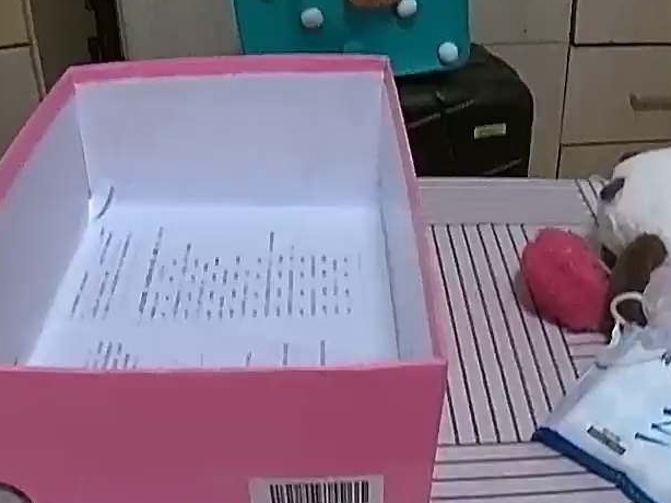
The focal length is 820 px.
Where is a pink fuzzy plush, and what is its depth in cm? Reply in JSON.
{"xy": [564, 272], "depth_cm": 43.1}
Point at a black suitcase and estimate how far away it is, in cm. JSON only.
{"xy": [467, 119], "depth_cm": 104.2}
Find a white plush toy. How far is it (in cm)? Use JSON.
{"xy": [660, 194], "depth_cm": 44.8}
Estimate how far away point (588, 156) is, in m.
1.365
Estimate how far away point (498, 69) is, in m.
1.083
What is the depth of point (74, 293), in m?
0.477
